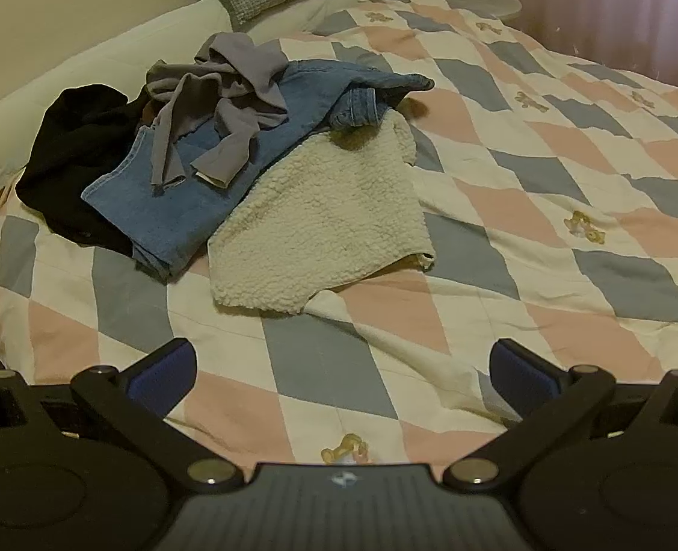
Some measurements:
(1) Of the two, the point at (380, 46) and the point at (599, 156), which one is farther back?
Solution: point at (380, 46)
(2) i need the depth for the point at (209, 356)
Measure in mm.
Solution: 538
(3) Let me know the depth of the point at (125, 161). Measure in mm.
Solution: 651
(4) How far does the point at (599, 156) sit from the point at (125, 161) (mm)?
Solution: 855
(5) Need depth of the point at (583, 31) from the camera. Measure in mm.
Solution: 1410
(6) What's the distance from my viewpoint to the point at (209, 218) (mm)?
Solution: 576
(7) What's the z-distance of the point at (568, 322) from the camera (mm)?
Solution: 537
